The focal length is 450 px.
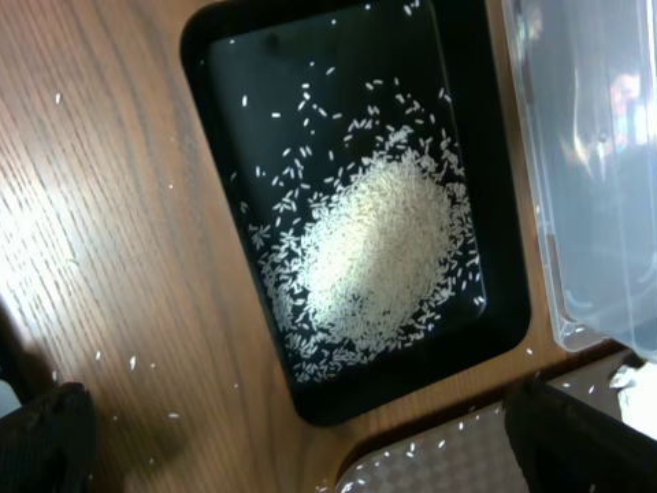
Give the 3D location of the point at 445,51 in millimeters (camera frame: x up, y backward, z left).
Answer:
(135, -312, -80)

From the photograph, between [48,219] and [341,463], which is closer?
[48,219]

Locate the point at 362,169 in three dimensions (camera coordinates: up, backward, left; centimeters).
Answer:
(5.4, -31.3, -2.3)

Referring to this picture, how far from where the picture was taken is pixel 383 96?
307 mm

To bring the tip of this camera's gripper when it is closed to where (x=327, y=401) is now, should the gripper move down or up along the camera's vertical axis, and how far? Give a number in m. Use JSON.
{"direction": "down", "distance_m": 0.084}

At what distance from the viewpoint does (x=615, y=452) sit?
2.65 inches

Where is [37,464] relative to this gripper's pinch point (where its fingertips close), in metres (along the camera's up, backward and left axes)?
(-0.004, 0.021, 0.043)

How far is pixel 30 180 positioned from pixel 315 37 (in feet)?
0.651

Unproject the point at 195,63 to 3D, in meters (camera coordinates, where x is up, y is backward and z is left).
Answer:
(0.112, -0.268, 0.082)

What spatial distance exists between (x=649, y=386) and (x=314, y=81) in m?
0.402

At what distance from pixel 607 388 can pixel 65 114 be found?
49.8cm

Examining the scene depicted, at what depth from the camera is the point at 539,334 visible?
1.301 ft

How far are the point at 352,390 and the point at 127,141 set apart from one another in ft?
0.783

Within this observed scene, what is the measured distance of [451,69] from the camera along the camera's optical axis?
31.4 cm

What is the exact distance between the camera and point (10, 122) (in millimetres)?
246

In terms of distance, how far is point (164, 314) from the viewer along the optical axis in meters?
0.296

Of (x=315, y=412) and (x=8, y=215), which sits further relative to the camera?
(x=315, y=412)

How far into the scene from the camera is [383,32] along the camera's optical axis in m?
0.299

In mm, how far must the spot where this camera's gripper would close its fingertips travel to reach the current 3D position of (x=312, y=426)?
276

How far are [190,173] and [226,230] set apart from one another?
0.044m

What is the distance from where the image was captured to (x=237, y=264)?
30.5cm

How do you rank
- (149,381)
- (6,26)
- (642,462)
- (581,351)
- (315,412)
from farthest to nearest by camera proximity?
(581,351) → (315,412) → (149,381) → (6,26) → (642,462)

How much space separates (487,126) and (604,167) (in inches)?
3.03

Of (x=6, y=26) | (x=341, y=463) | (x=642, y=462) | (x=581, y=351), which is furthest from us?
(x=581, y=351)

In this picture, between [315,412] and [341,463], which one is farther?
[341,463]

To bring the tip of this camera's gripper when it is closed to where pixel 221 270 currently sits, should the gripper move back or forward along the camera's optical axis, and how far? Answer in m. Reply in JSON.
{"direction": "forward", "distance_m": 0.207}

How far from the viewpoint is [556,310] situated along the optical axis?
391mm
